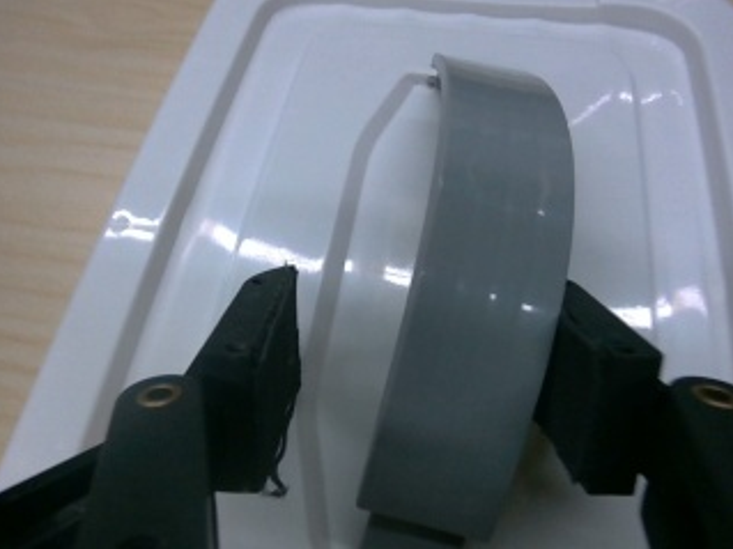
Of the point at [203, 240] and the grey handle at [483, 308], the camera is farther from the point at [203, 240].
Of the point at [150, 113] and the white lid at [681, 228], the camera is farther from the point at [150, 113].
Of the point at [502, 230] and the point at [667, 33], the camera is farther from the point at [667, 33].
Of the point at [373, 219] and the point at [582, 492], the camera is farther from the point at [373, 219].
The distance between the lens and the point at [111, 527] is 5 cm.
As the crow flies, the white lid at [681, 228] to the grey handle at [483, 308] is 8 cm.
